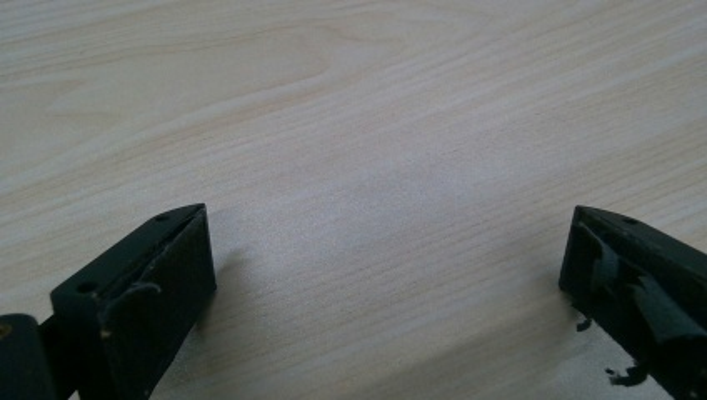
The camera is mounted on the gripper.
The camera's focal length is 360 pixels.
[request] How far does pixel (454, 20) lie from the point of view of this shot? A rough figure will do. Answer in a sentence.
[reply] It's roughly 15 cm from the lens.
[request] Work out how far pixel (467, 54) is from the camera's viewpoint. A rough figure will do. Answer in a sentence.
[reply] The camera is 14 cm from pixel (467, 54).
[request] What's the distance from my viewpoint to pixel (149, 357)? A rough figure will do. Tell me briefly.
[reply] About 7 cm from the camera.
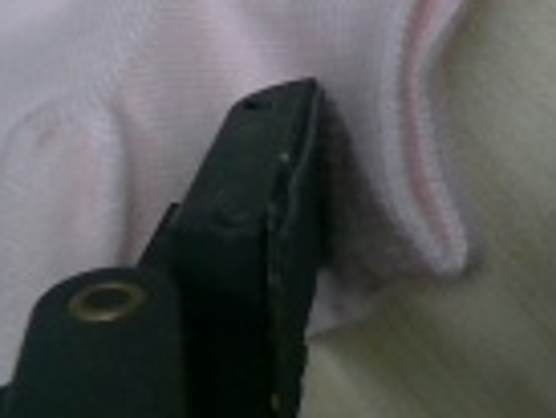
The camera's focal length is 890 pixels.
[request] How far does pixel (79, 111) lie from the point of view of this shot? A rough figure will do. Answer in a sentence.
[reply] It's roughly 11 cm from the lens.
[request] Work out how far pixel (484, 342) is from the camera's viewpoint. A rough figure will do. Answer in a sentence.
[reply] The camera is 11 cm from pixel (484, 342).
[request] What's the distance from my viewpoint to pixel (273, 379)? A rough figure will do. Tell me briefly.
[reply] About 7 cm from the camera.
